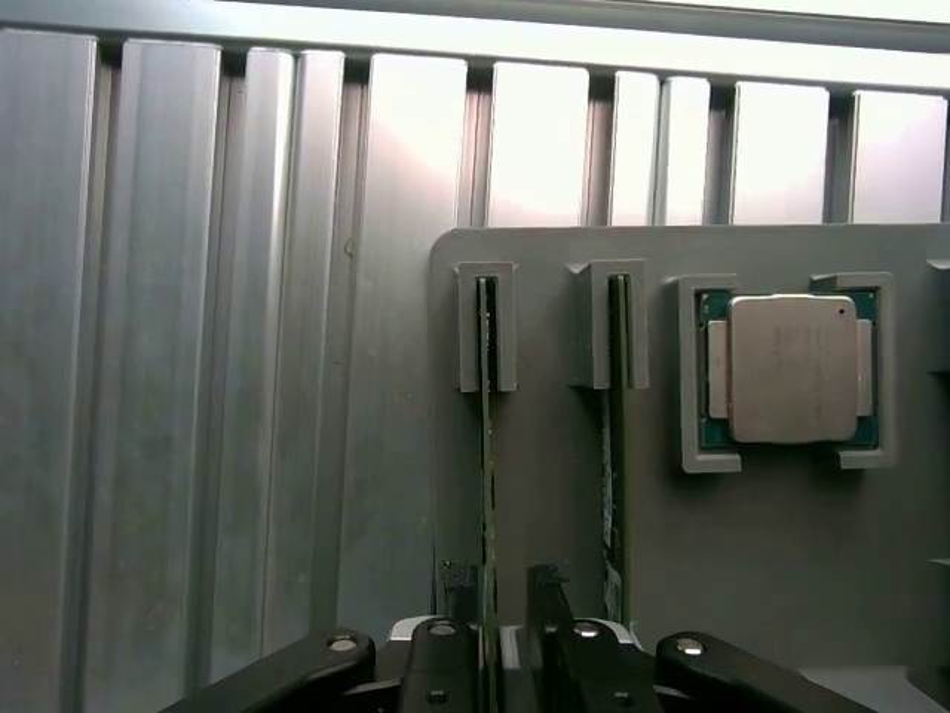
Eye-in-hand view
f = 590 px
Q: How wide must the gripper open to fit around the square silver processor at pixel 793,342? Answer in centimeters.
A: 3.9 centimeters
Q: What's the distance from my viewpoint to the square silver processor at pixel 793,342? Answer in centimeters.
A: 16.7 centimeters
